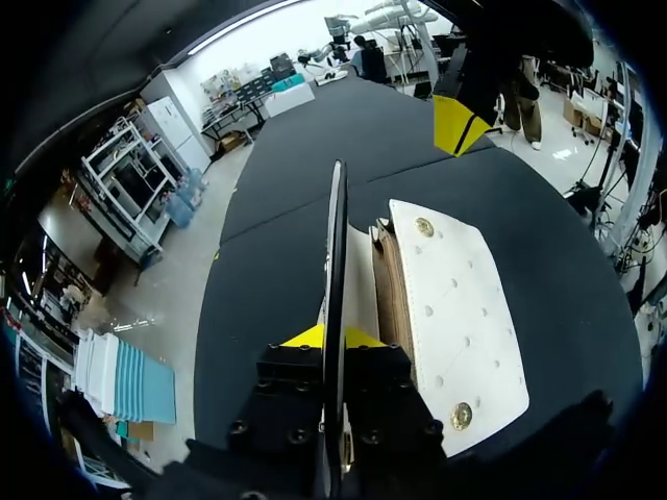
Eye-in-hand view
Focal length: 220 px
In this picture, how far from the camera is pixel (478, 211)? Around 28.4 cm.
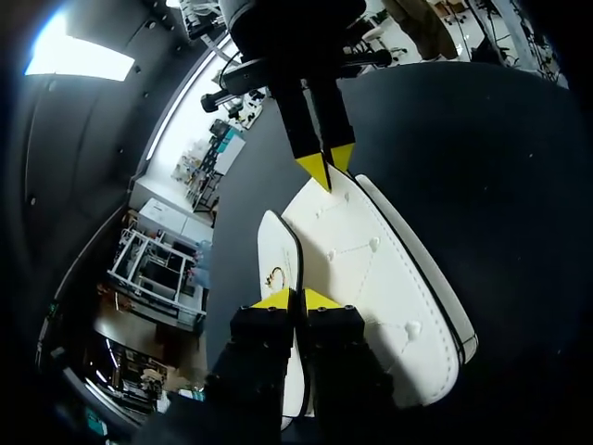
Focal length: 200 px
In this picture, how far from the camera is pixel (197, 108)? Around 428.9 cm.
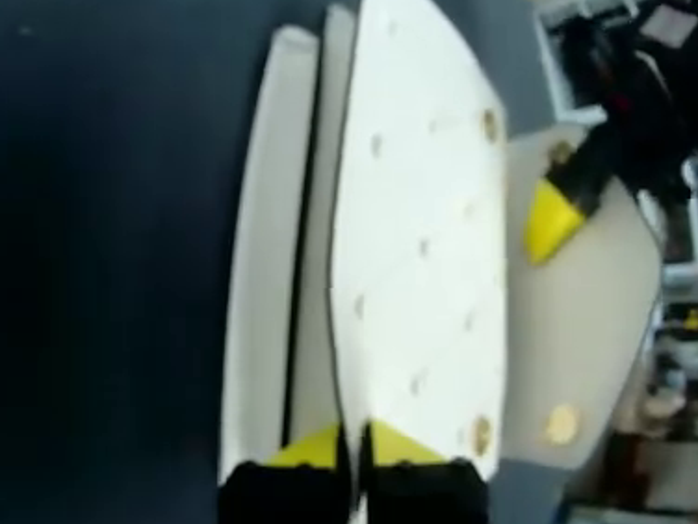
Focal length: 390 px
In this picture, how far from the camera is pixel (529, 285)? Around 19.0 cm.
